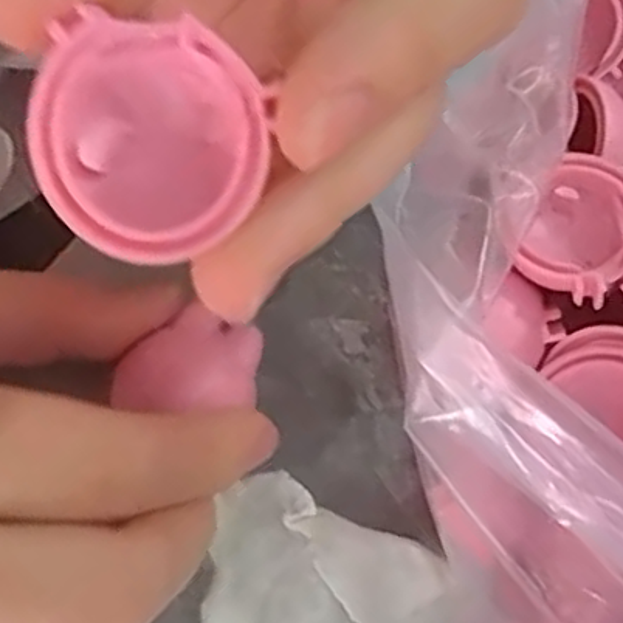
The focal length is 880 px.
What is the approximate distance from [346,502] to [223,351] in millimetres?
41

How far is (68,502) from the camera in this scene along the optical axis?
0.144 metres

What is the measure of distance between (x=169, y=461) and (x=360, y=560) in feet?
0.160

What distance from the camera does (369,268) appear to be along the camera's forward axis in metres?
0.203

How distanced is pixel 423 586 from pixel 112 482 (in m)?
0.072

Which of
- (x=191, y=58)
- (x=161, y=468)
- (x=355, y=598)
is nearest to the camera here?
(x=191, y=58)

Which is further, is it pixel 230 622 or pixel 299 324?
pixel 299 324

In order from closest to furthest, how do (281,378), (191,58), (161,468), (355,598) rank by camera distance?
(191,58) < (161,468) < (355,598) < (281,378)

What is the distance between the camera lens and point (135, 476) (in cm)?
15.1

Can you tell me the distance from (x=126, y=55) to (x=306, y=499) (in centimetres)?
10.1

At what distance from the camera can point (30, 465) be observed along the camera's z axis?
0.141m

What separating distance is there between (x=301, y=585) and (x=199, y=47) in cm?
11.3

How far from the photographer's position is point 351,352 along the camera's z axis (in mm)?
199

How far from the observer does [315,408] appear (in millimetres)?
195

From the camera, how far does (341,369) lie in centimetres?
19.8

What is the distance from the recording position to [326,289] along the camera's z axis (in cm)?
20.2

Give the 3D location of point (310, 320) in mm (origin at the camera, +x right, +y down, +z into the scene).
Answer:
(0, 2, 200)

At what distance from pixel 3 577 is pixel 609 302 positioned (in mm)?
112

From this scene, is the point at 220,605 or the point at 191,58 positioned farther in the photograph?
the point at 220,605

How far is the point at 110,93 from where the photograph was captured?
11.7cm

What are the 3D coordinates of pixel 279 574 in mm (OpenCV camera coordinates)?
(-7, 55, 183)

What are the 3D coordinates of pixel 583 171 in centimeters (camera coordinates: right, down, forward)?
(5.5, -2.8, 17.4)
